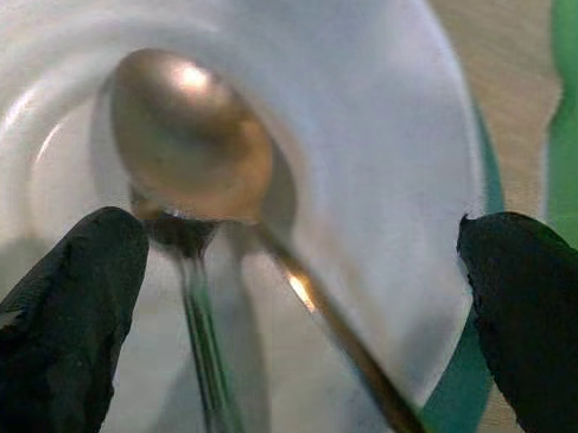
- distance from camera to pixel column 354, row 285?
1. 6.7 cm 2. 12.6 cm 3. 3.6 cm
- 2.
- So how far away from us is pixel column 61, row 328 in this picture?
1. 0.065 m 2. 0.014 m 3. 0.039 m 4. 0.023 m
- 1.
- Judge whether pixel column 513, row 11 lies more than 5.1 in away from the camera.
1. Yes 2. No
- 1.
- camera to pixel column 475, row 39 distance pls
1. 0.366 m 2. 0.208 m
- 2.
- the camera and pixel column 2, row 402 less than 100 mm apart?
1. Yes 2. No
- 1.
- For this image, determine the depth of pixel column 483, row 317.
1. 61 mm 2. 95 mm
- 2.
